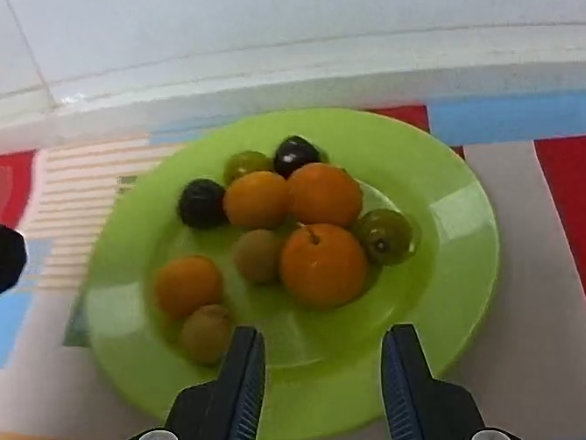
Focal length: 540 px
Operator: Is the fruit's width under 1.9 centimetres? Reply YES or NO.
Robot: NO.
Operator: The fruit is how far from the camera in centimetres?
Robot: 24.1 centimetres.
